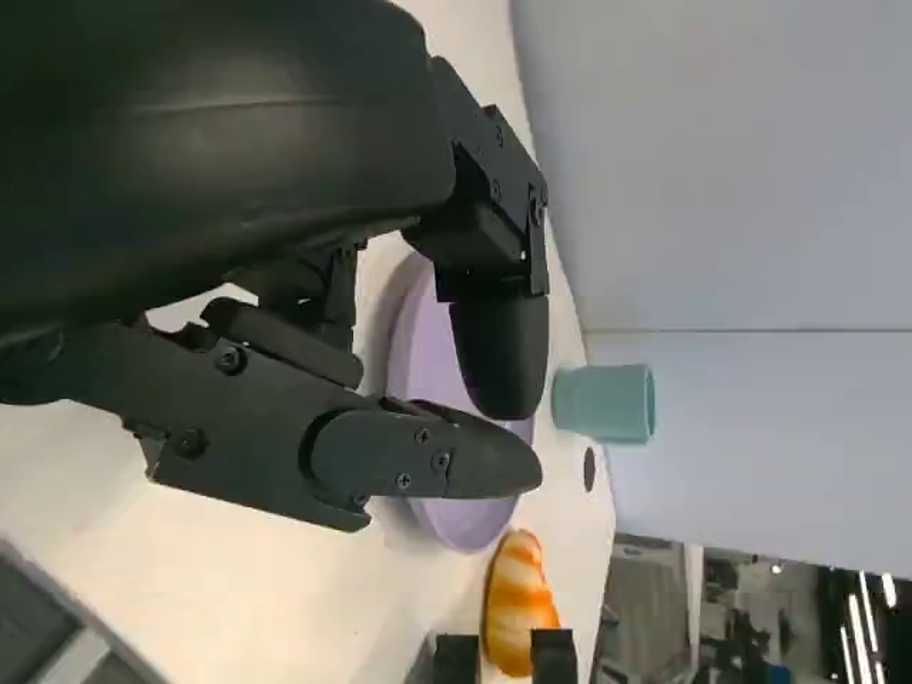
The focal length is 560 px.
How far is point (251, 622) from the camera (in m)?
0.229
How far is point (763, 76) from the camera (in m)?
0.469
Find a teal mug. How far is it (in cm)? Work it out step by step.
Position in the image: (600, 402)
Endpoints: (603, 366), (603, 442)
Apparent size = 442 - 366 = 76 px
True size: about 7.8 cm
Distance = focal length * true size / apparent size = 560 * 7.8 / 76 = 57.5 cm
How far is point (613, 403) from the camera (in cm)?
55.6
